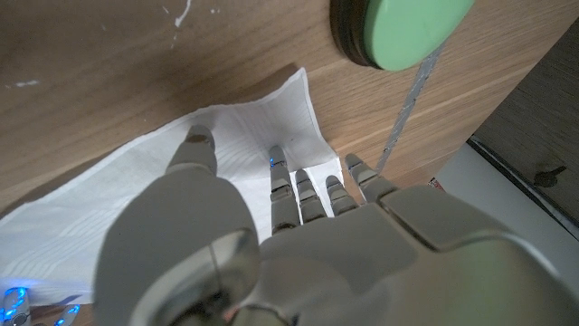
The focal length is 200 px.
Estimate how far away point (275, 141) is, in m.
0.183
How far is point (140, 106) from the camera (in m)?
0.124
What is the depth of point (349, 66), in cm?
16.3
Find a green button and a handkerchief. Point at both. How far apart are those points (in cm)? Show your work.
Green button: at (408, 26), depth ≈ 11.6 cm
Handkerchief: at (136, 170), depth ≈ 15.1 cm
Difference across the image ≈ 19.8 cm
Depth difference = 15.1 - 11.6 = 3.5 cm
Straight-line distance = √(difference across the image² + depth difference²) = √(19.8² + 3.5²) = 20.1 cm
